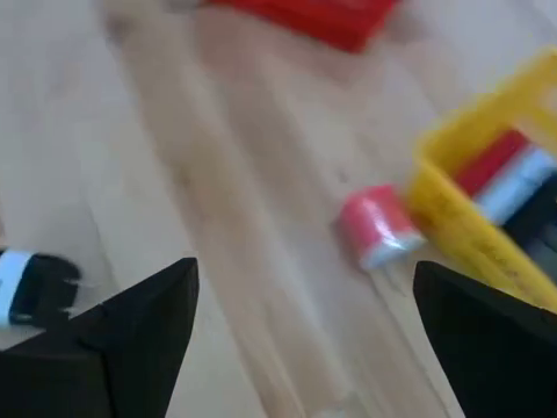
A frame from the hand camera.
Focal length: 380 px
Depth-wise, along the approach, the small red roll seen at (x=380, y=226) lies in front of the fingers by 7.3 centimetres.
The left-right offset of the small red roll seen at (x=380, y=226) with respect to the end effector is 4.1 centimetres to the right.
